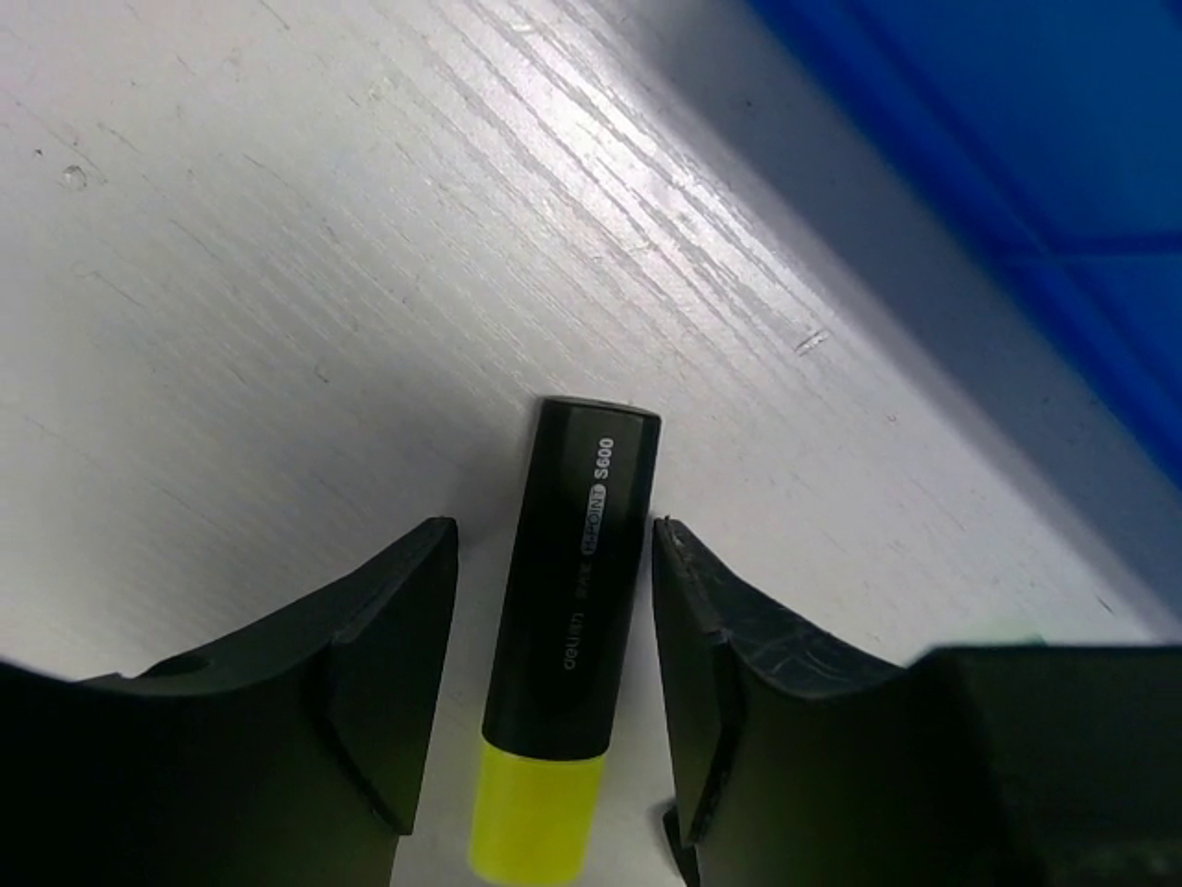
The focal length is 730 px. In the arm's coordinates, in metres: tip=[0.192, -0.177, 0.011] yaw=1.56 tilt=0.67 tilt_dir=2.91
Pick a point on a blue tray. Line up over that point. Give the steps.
Blue tray: pixel (1031, 111)
Where the gripper would land: (551, 532)
Gap right in the image ≈ 0.066 m
Gap up in the image ≈ 0.075 m
Image right, in the arm's axes = (cos(yaw), sin(yaw)) = (cos(1.56), sin(1.56)) = (0.011, 1.000)
Image up, in the arm's axes = (-sin(yaw), cos(yaw)) = (-1.000, 0.011)
Move = gap right × image right + gap up × image up = 0.066 × (0.011, 1.000) + 0.075 × (-1.000, 0.011) = (-0.074, 0.067) m
New position = tip + move = (0.192, -0.177) + (-0.074, 0.067) = (0.118, -0.110) m
Length of the move = √((-0.074)² + 0.067²) = 0.100 m
Lined up to begin with (within 0.02 m)? 0.100 ≥ 0.02, so no
